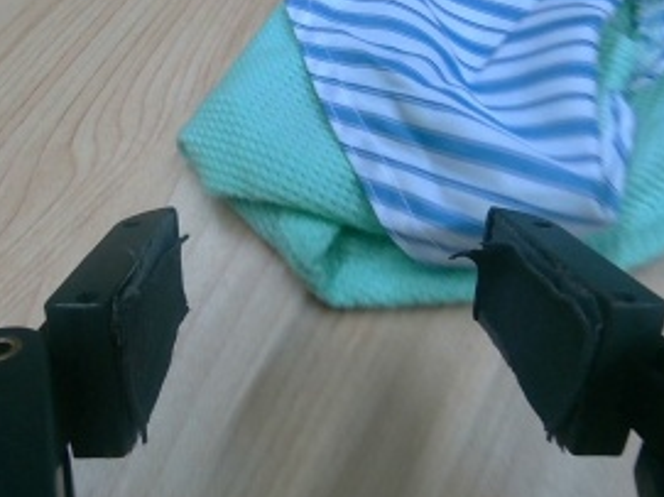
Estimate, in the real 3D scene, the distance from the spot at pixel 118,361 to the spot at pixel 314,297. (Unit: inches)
2.8 in
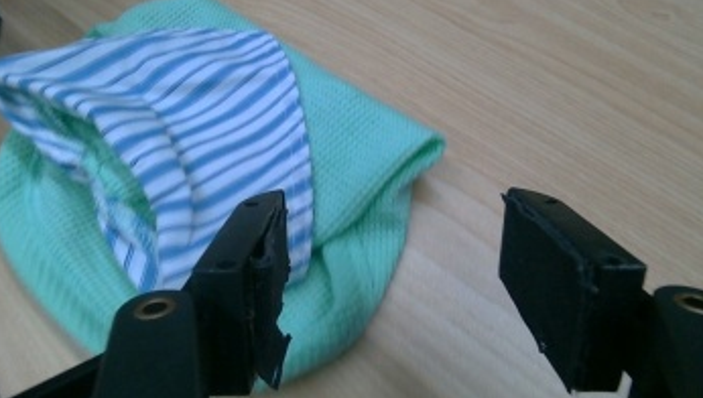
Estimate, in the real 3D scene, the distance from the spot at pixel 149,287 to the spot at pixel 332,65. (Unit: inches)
5.2 in
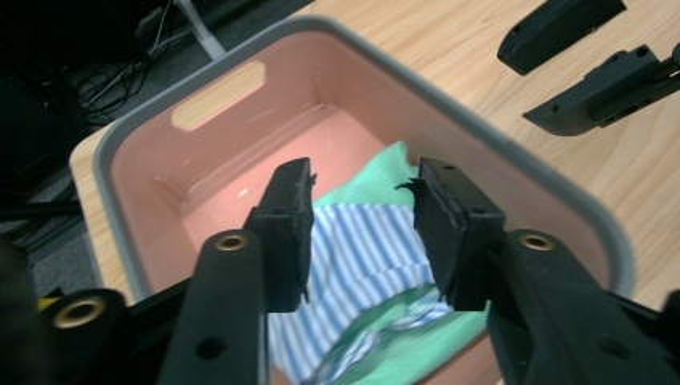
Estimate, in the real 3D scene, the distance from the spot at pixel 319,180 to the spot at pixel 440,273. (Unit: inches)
8.1 in
